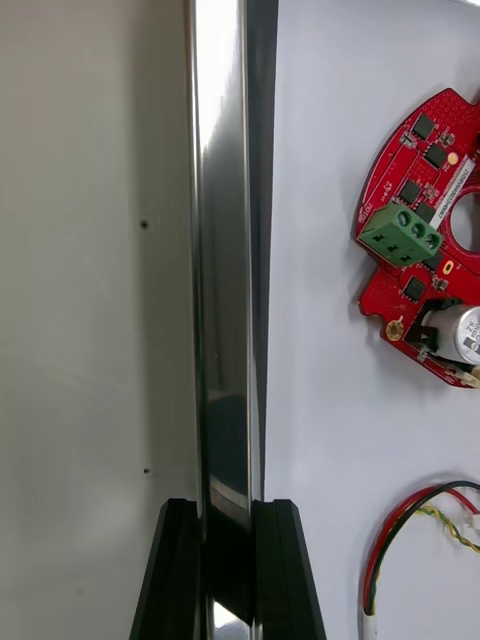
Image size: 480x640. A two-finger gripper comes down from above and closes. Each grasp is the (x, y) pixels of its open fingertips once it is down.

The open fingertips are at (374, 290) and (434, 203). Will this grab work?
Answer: Yes

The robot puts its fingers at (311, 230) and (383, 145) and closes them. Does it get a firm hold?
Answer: No

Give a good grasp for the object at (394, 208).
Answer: [[363, 285], [424, 188]]

